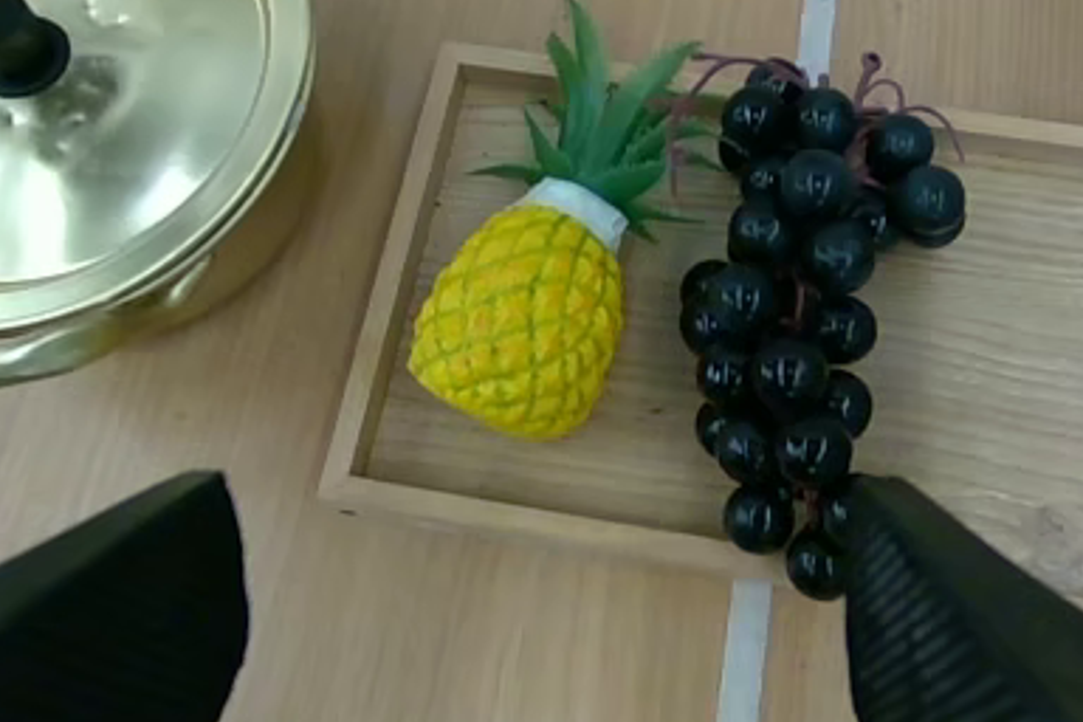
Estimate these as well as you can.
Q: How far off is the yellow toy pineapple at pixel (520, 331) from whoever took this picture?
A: 300 mm
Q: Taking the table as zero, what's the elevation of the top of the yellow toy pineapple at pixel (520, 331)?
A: 67 mm
